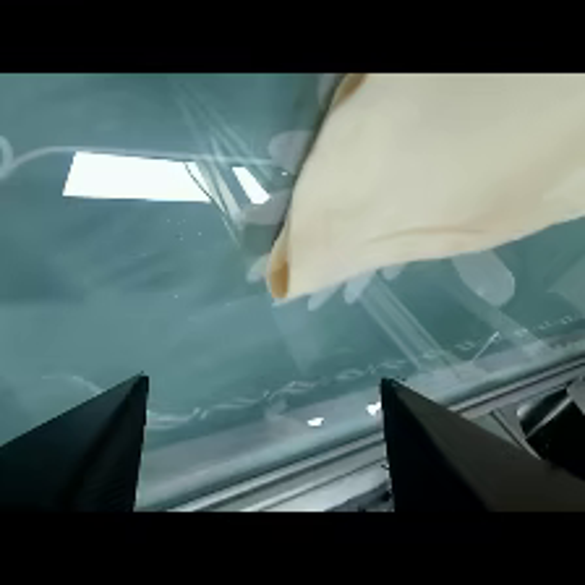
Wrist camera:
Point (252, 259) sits 214 mm from the camera.
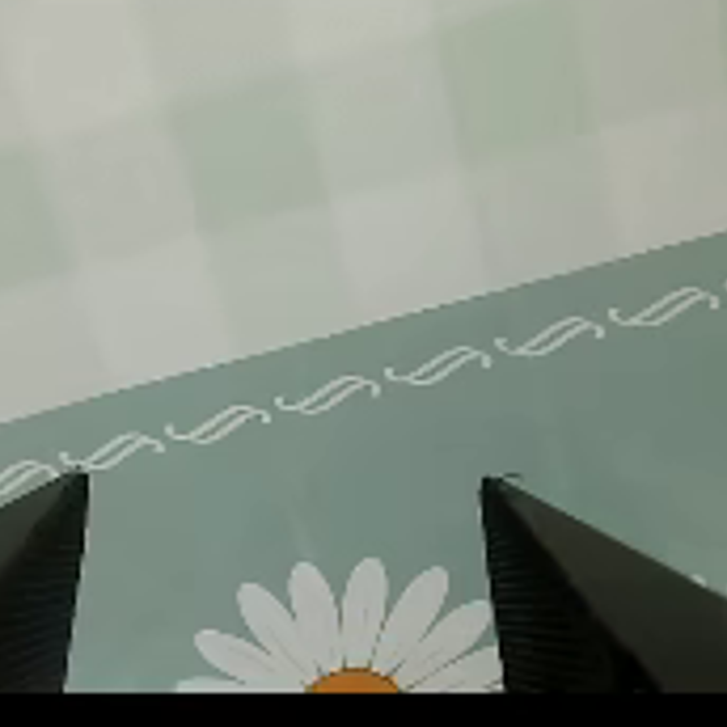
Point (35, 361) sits 302 mm from the camera.
